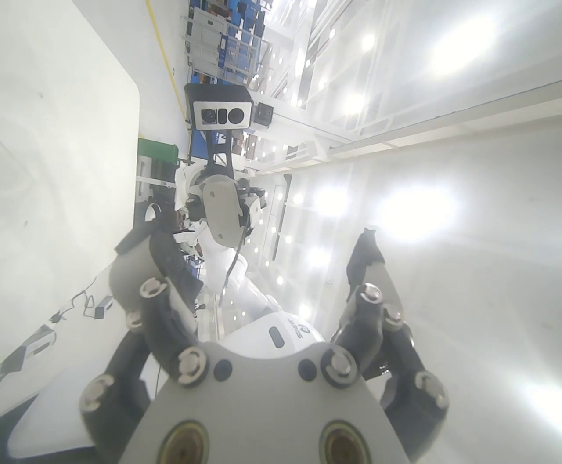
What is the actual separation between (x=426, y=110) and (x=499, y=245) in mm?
1872

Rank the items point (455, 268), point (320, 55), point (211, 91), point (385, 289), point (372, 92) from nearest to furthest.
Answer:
point (385, 289) < point (211, 91) < point (455, 268) < point (372, 92) < point (320, 55)

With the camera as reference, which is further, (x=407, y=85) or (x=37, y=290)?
(x=407, y=85)

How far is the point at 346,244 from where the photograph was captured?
12.399 feet

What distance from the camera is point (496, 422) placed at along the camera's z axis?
185.9cm

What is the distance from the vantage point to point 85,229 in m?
0.41

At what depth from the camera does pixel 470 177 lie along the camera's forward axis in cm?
225.6

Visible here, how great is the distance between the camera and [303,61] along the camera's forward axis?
5496mm

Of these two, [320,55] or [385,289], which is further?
[320,55]

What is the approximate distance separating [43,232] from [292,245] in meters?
5.43

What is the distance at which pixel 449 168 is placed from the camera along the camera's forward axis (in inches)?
97.08

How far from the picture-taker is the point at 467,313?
2.19 meters

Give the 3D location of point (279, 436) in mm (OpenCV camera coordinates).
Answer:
(2, 52, 50)

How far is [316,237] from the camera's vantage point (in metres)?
4.58

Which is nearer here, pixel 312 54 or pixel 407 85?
pixel 407 85

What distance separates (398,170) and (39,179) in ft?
12.22

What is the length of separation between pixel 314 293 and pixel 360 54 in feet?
16.75

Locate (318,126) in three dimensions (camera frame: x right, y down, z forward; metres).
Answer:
(0.822, -1.779, 3.366)

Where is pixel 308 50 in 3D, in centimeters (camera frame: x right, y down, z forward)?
(106.0, -493.9, 538.3)

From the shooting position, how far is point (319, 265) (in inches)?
172.78

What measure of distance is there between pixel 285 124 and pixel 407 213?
7.511 ft

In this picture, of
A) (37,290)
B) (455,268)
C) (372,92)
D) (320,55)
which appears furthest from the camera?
(320,55)

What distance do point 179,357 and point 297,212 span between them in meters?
5.57
